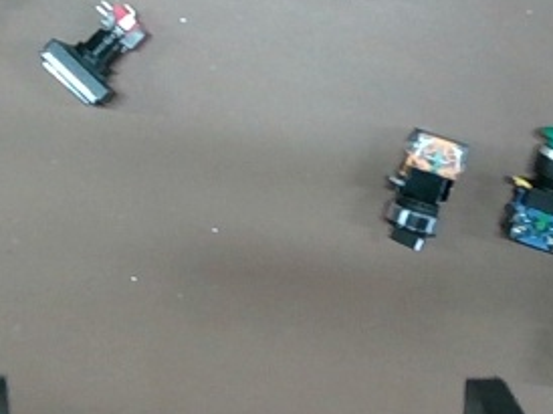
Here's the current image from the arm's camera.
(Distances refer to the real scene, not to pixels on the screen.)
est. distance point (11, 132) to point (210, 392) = 230 mm
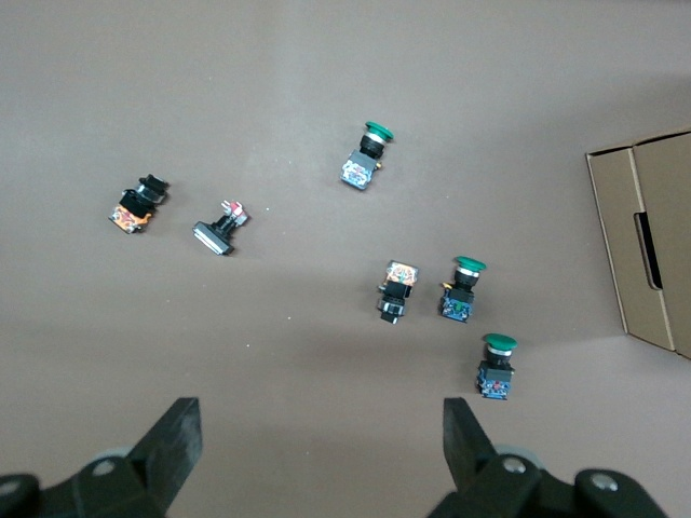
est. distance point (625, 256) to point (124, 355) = 652 mm
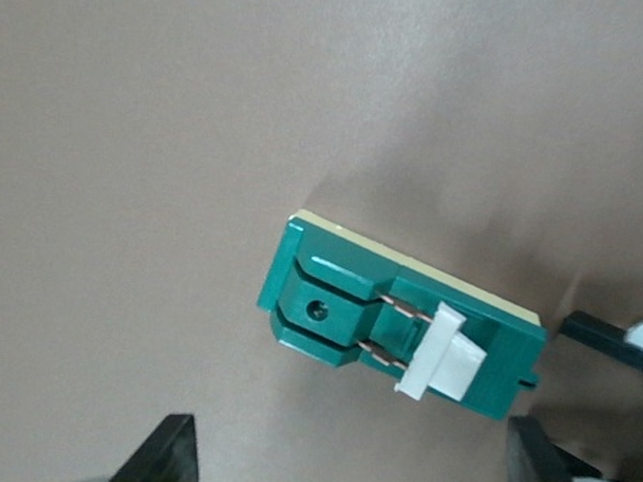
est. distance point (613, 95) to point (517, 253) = 77 mm
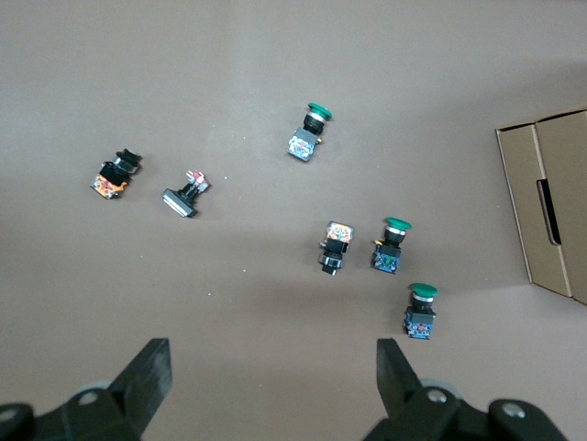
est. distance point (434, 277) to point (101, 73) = 590 mm
